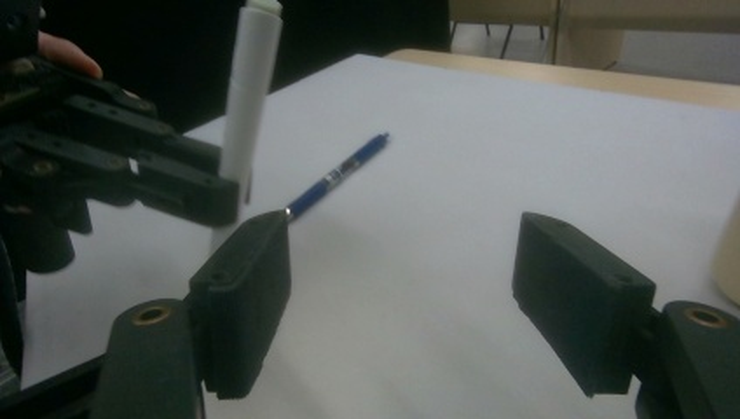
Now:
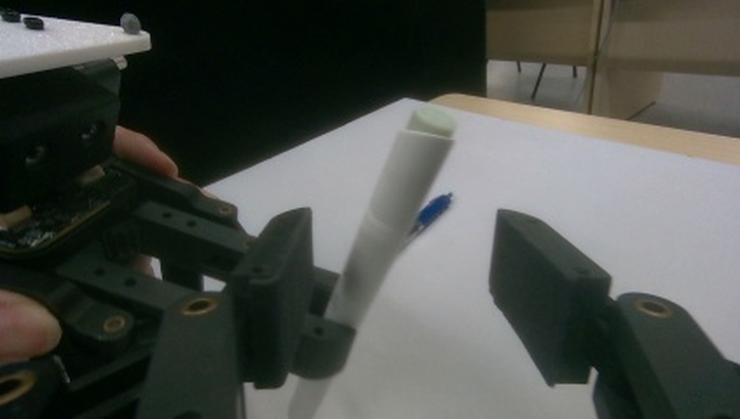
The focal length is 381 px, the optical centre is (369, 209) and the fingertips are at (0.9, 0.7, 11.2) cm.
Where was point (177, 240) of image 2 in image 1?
[100, 125]
